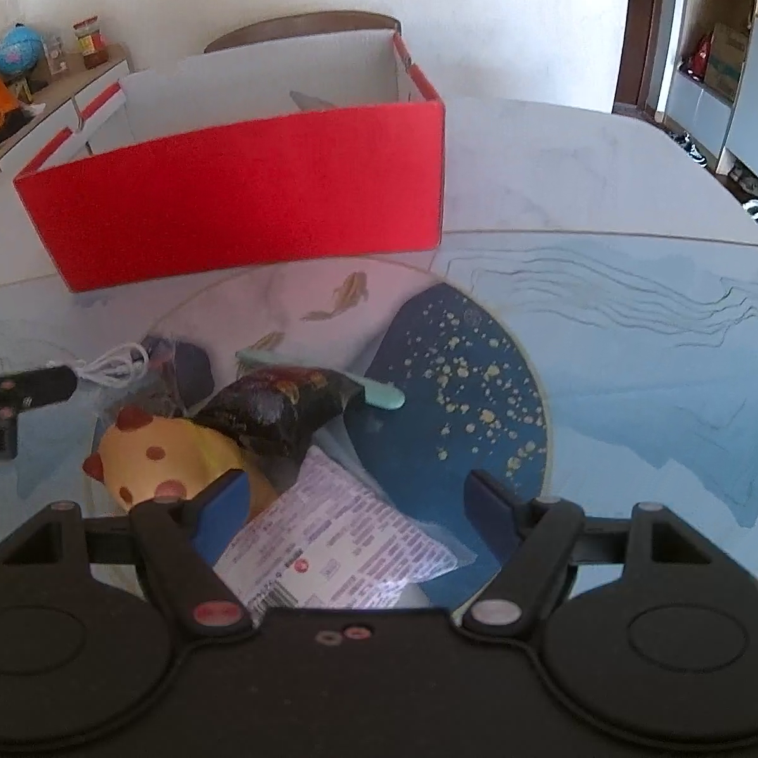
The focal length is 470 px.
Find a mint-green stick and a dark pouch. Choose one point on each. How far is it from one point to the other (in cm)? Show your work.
Mint-green stick: at (385, 394), depth: about 22.9 cm
Dark pouch: at (281, 407), depth: about 18.6 cm
Gap across the image: about 4.4 cm
Depth gap = 22.9 - 18.6 = 4.3 cm
Straight-line distance = sqrt(gap across the image^2 + depth gap^2) = sqrt(4.4^2 + 4.3^2) = 6.2 cm
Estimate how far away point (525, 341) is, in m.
0.254
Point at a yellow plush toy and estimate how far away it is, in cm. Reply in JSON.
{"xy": [161, 454], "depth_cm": 14.4}
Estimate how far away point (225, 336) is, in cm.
27.2
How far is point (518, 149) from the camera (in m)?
0.402
